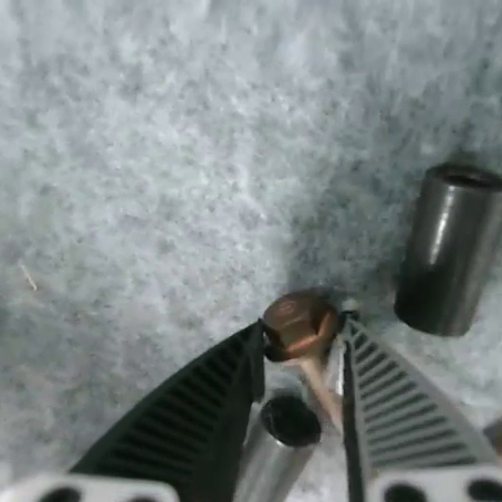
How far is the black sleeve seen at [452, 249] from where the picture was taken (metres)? Around 0.103 m.
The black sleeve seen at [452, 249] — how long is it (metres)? I'd say 0.037 m.
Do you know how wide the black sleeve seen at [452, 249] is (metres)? I'd estimate 0.018 m.
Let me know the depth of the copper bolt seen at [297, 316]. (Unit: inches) Around 4.5 in.
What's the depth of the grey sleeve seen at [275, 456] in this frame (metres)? Close to 0.132 m.
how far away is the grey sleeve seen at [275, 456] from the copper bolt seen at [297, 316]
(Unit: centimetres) About 4.3 cm apart.
